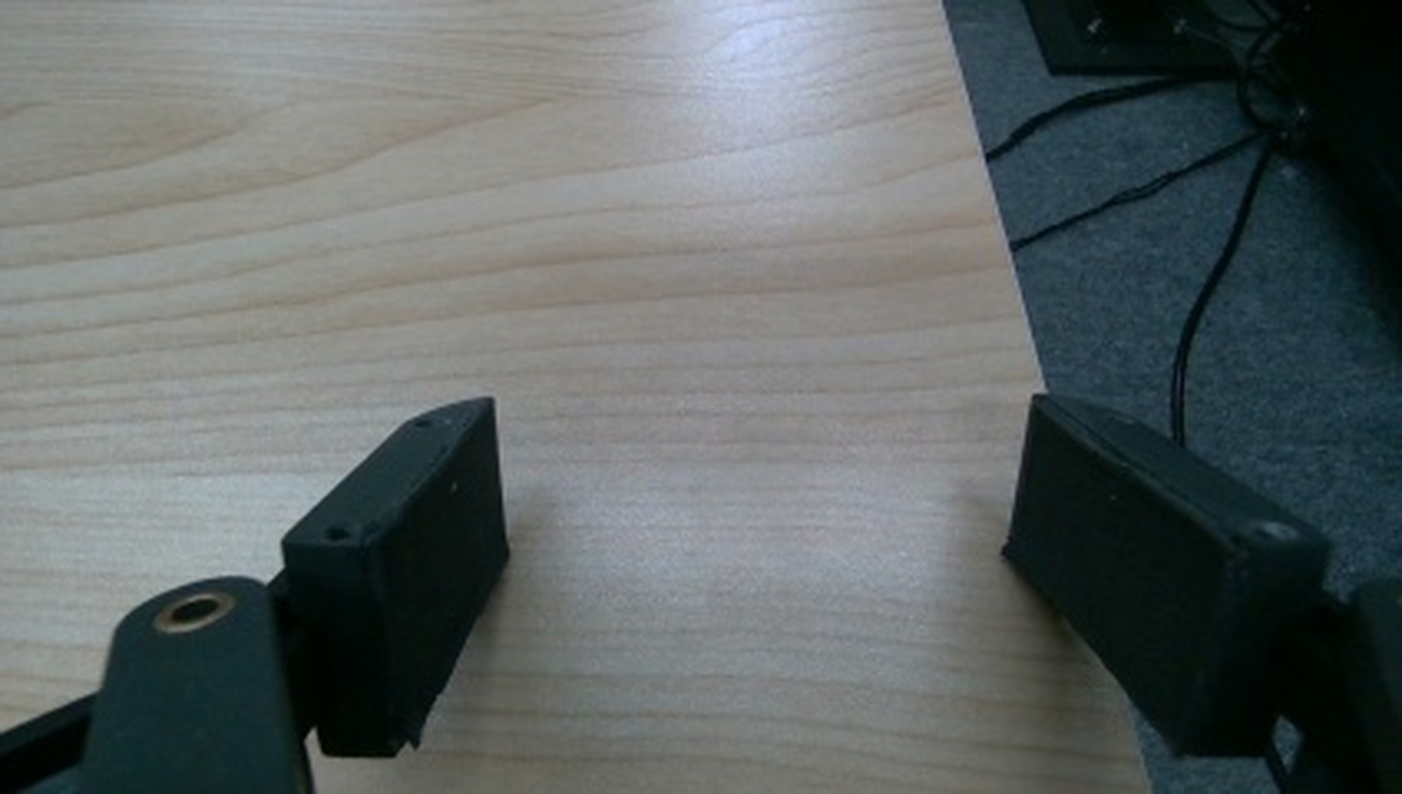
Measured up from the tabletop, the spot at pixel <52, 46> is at 0.0 centimetres.
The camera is 10.2 centimetres above the tabletop.
